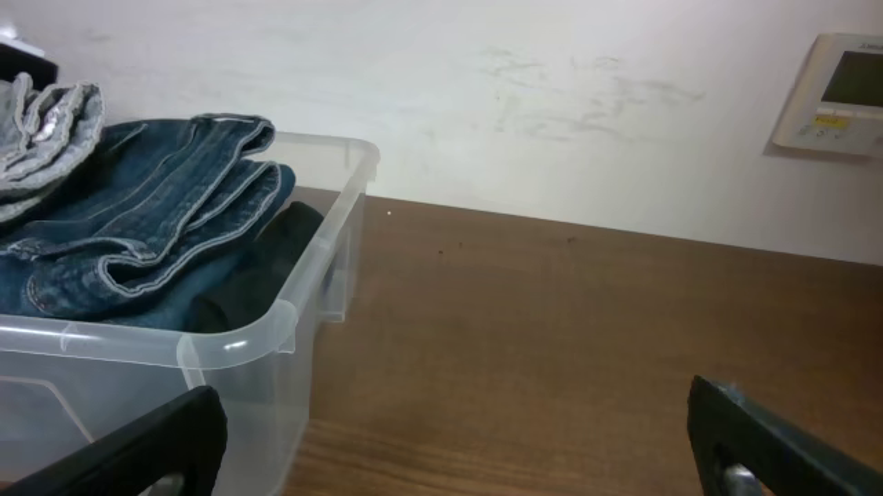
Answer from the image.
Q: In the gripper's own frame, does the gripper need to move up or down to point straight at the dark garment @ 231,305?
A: Move down.
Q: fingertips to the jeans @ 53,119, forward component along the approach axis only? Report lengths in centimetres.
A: I'd say 22.3 cm.
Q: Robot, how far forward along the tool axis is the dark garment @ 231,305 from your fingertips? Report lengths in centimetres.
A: Roughly 13.9 cm.
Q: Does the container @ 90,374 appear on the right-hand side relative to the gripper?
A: No
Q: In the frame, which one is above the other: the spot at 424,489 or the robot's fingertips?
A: In the frame, the robot's fingertips are above the spot at 424,489.
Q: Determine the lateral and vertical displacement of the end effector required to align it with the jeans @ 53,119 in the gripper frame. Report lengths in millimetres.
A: The alignment correction needed for the jeans @ 53,119 in the end effector's frame is 252 mm left and 27 mm up.
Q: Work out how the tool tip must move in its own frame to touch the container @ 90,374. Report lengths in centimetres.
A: Measured from the fingertips in the gripper frame, the container @ 90,374 lies 14.3 cm left, 5.2 cm down and 7.1 cm forward.
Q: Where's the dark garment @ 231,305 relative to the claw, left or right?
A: I'm going with left.
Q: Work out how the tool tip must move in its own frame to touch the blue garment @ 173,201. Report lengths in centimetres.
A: You'd move 17.0 cm left, 2.1 cm down and 19.6 cm forward.
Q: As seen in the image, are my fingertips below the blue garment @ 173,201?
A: Yes.
